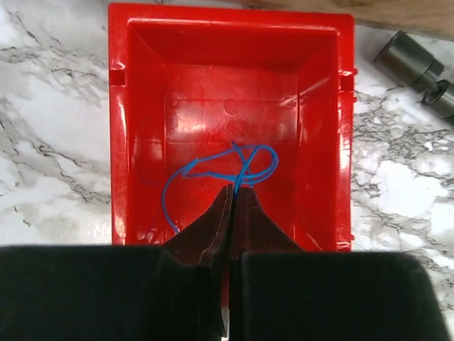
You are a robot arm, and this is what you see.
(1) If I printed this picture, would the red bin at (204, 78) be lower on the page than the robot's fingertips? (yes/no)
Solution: No.
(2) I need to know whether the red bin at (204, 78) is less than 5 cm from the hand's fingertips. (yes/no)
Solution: No.
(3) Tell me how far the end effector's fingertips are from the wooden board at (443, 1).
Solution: 21.3 cm.
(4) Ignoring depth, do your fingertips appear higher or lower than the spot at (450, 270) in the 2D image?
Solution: Higher.
